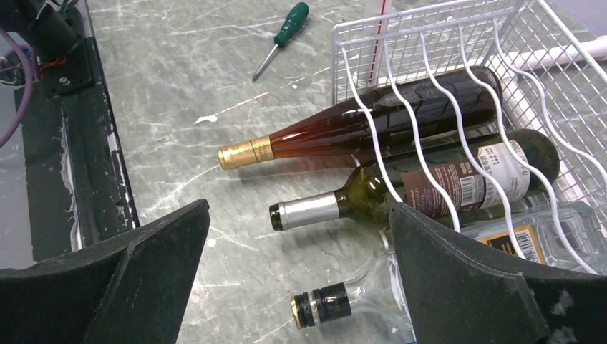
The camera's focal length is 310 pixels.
### If a level laser beam moves upward across the image from its bottom, which of the amber wine bottle at [361, 202] or the green screwdriver at [298, 14] does it cross first?
The amber wine bottle.

### First claim: the amber wine bottle at [361, 202] is closer to the camera than the green screwdriver at [298, 14]. Second claim: the green screwdriver at [298, 14] is closer to the camera than the amber wine bottle at [361, 202]. Which should be rejected, the second claim or the first claim?
The second claim.

### If a horizontal line sweeps up the photo from its bottom edge, which would it touch first, the green screwdriver at [298, 14] or the amber wine bottle at [361, 202]?
The amber wine bottle.

